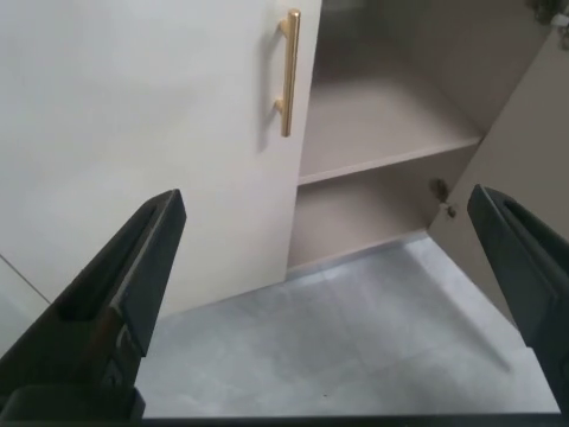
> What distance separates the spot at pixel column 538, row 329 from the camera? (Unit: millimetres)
86 millimetres
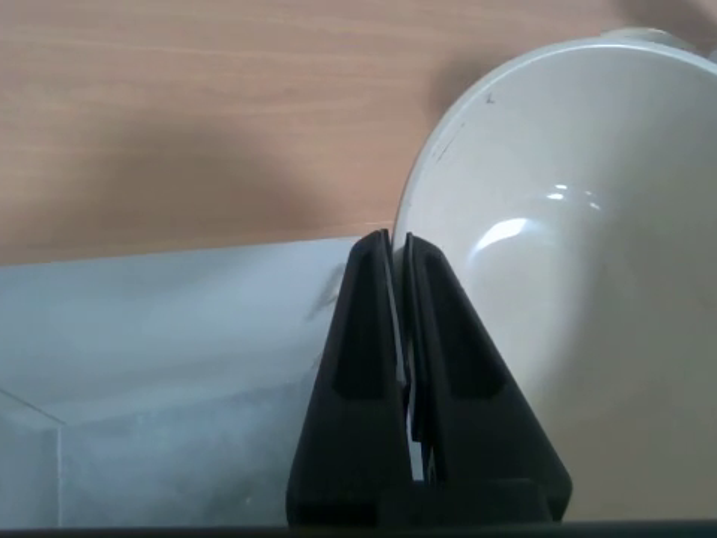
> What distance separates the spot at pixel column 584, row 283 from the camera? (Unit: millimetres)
177 millimetres
